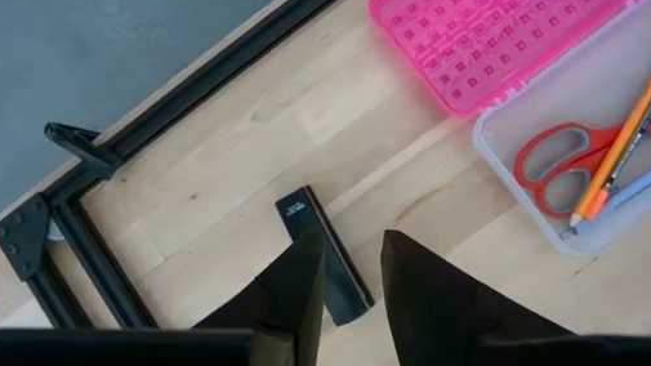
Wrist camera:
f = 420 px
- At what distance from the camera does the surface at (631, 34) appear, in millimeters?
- Approx. 360 mm.
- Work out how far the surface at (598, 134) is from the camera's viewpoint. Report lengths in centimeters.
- Approx. 35.7 cm.
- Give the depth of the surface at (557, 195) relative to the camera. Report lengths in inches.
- Approx. 14.2 in.
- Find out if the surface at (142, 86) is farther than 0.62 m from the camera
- Yes.
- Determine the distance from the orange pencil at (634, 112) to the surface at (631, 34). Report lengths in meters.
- Approx. 0.071 m.
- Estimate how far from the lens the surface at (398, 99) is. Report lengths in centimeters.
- Approx. 38.1 cm.
